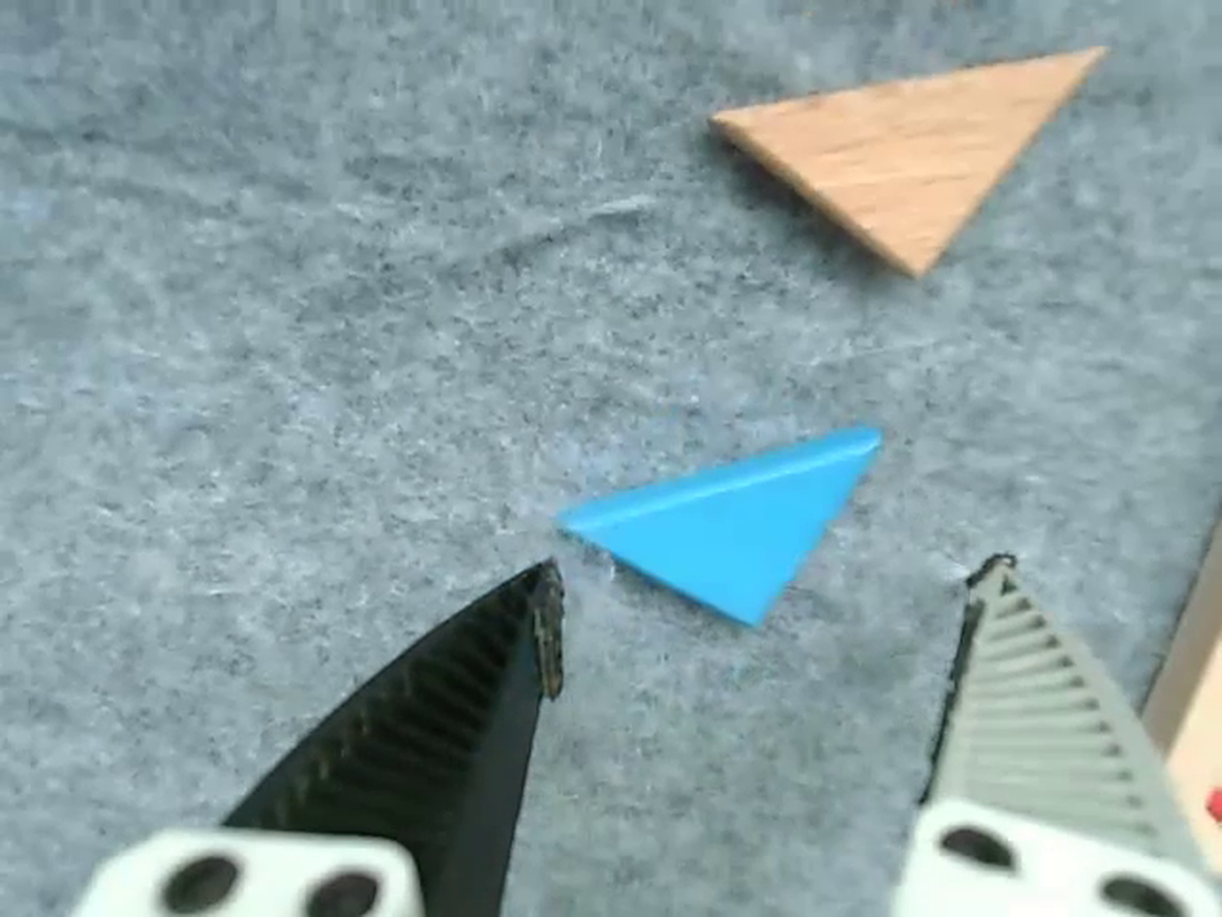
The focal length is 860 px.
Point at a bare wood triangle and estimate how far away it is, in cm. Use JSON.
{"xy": [905, 148], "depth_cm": 10.9}
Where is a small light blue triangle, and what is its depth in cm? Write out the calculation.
Location: (730, 522)
Endpoints: (717, 467), (759, 620)
Size in pixels = √((759 − 717)² + (620 − 467)²) = 159 px
Real size ≈ 2.5 cm
Depth = focal length × real size ÷ size in pixels = 860 × 2.5 ÷ 159 = 13.5 cm
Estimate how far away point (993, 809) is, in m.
0.076
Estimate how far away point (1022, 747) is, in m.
0.085
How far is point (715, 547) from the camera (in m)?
0.130
